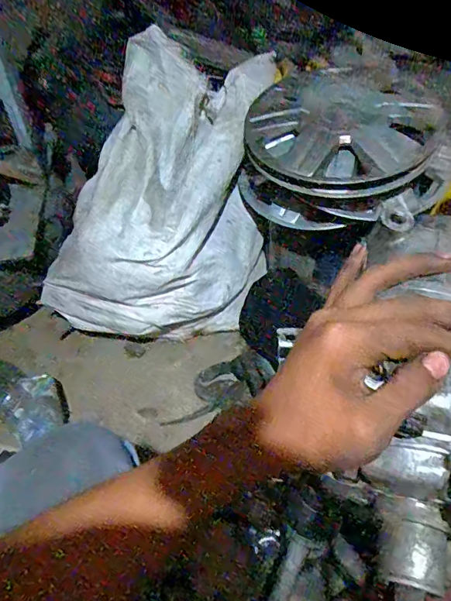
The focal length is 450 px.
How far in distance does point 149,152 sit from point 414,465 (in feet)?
2.45

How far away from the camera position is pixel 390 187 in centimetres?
79.7

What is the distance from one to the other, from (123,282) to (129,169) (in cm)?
21.5

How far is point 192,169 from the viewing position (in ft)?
2.80

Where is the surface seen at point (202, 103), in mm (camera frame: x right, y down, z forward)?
(-47, -403, 927)

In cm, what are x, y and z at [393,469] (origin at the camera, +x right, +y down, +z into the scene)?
(9.6, 9.6, 25.8)

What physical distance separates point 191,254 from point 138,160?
202 millimetres

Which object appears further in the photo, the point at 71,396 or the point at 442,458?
the point at 71,396

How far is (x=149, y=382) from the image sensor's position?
3.329 ft

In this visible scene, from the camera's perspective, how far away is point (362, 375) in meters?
0.24

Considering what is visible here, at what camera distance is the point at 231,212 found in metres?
0.89

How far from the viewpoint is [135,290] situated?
0.84 metres

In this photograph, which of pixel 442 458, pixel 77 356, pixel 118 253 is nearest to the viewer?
pixel 442 458

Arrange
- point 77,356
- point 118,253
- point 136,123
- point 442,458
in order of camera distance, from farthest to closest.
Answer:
point 77,356 > point 136,123 > point 118,253 > point 442,458

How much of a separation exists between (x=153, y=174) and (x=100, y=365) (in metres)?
0.41

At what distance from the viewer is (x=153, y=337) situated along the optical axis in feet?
3.01

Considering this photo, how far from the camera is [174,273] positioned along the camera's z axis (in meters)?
0.85

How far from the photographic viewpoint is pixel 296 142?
82.1cm

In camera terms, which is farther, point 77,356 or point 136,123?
point 77,356

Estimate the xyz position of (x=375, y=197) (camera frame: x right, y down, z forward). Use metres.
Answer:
(0.268, -0.185, 0.810)

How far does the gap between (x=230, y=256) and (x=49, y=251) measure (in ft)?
1.27

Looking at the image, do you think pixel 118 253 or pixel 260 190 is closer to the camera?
pixel 118 253

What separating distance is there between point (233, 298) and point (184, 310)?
0.13 meters
